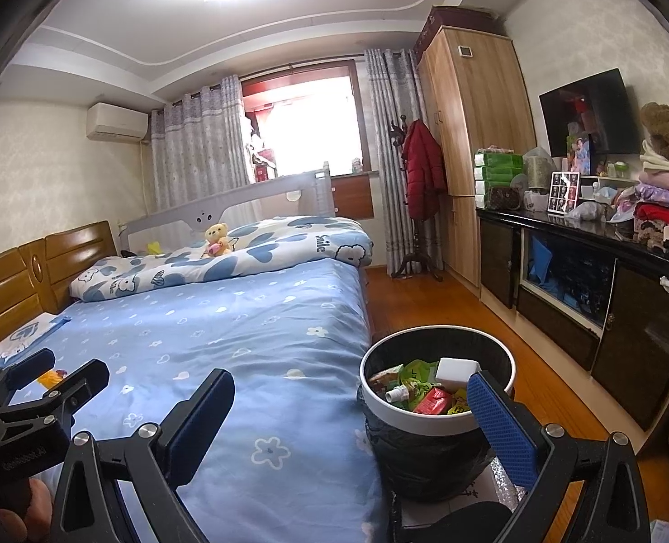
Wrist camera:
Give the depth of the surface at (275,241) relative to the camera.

The camera is 1133 millimeters from the surface at (275,241).

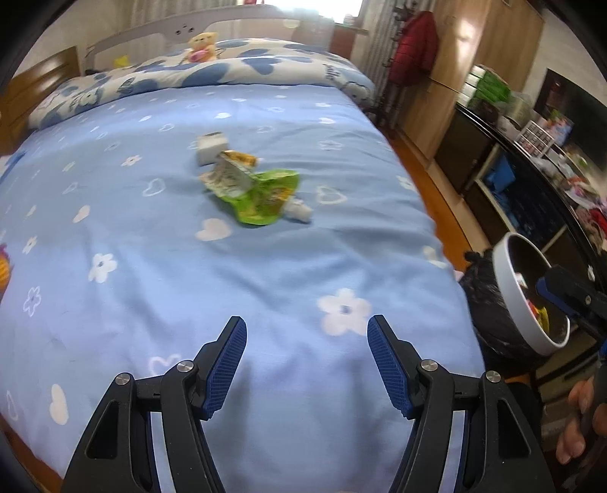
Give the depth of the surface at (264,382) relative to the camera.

The camera is 141 millimeters from the surface at (264,382).

